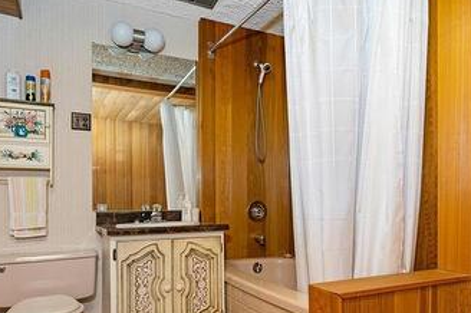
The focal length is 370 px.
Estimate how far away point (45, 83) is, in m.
2.219
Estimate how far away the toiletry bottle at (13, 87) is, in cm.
215.0
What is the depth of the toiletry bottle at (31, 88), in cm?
218.6
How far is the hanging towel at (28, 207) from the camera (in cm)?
215.6
